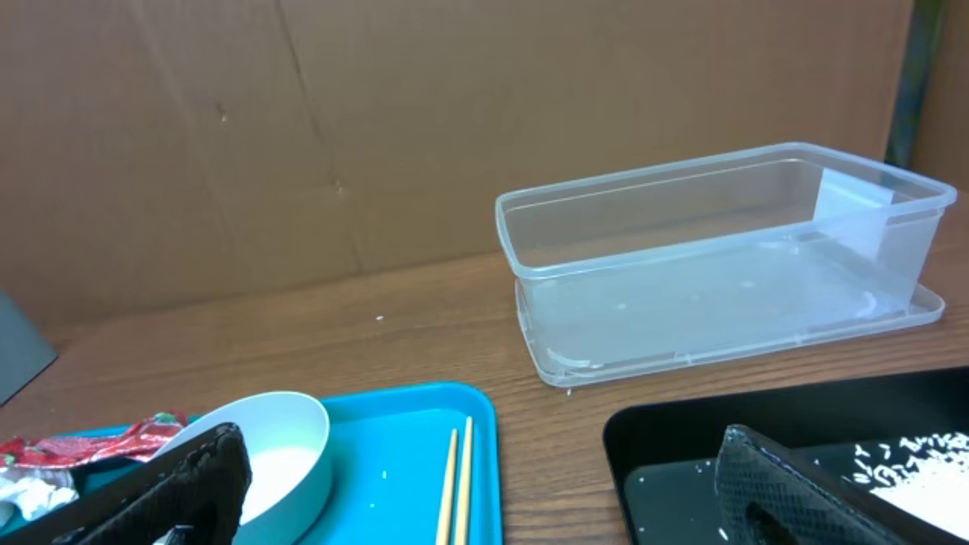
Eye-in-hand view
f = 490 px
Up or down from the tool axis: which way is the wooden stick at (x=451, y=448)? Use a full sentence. For pointing at the wooden stick at (x=451, y=448), the required vertical shift in the tool frame is down.
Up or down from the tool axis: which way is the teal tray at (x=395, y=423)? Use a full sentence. In the gripper's own frame, pointing straight at the teal tray at (x=395, y=423) requires the gripper to move down.
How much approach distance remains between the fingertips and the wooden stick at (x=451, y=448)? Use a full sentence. The forward distance from the fingertips along the approach axis to the wooden stick at (x=451, y=448) is 7.1 in.
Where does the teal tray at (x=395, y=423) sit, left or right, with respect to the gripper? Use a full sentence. The lateral correction needed for the teal tray at (x=395, y=423) is to the left.
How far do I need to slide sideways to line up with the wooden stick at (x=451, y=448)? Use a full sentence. I need to move sideways to line up with the wooden stick at (x=451, y=448), and the move is 0.8 in to the left.
